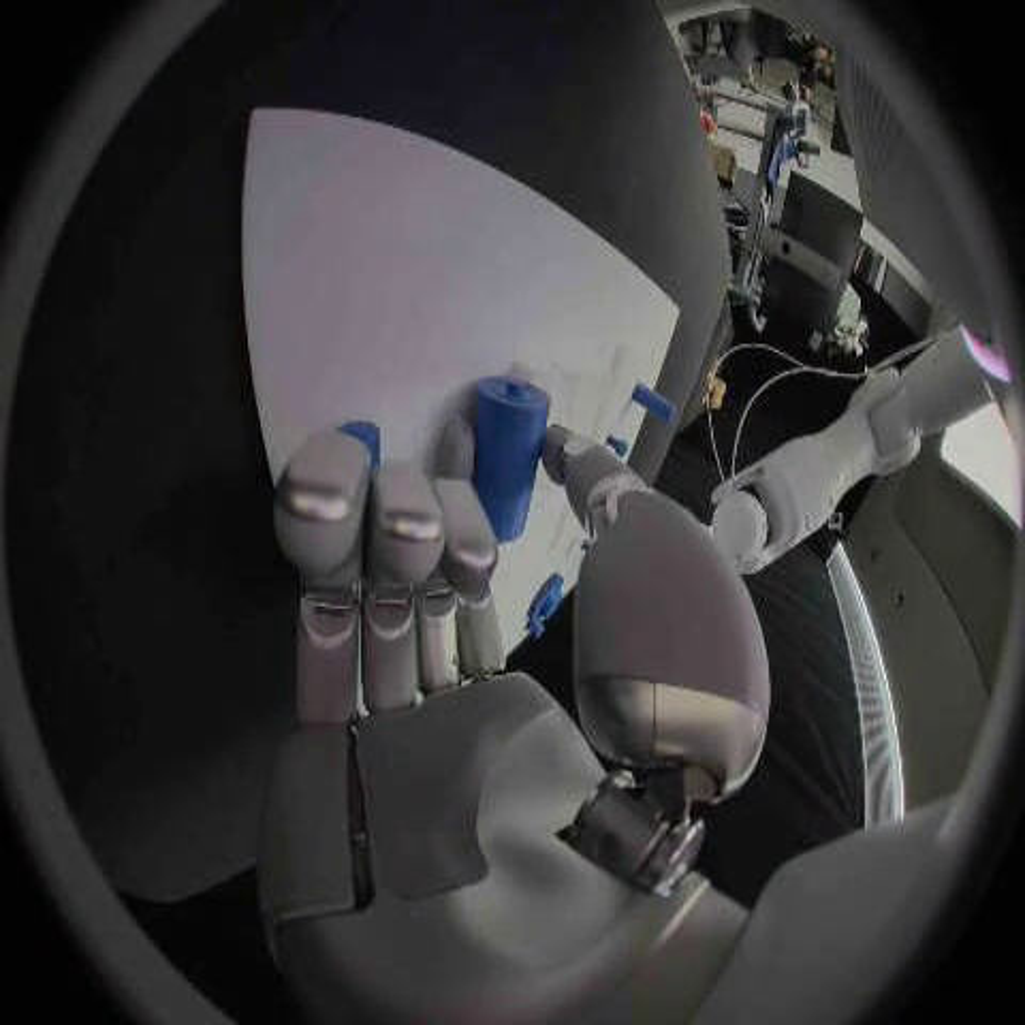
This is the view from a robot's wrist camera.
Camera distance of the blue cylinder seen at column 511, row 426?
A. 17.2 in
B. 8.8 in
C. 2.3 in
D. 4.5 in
D.
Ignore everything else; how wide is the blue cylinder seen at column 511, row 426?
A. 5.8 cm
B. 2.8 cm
B.
